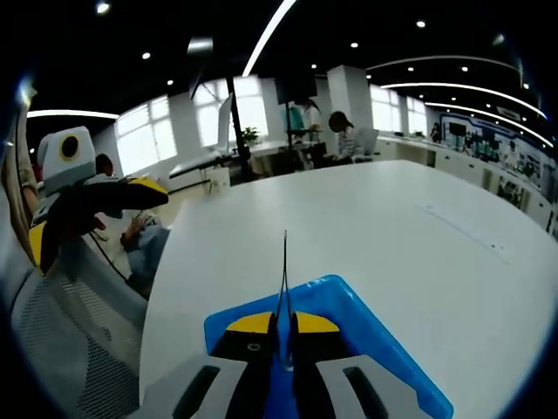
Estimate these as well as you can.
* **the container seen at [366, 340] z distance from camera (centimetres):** 11
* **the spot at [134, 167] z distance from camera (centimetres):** 315
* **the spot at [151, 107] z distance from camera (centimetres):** 273
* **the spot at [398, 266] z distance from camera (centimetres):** 21
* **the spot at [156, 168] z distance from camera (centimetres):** 338
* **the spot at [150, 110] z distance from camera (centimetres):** 275
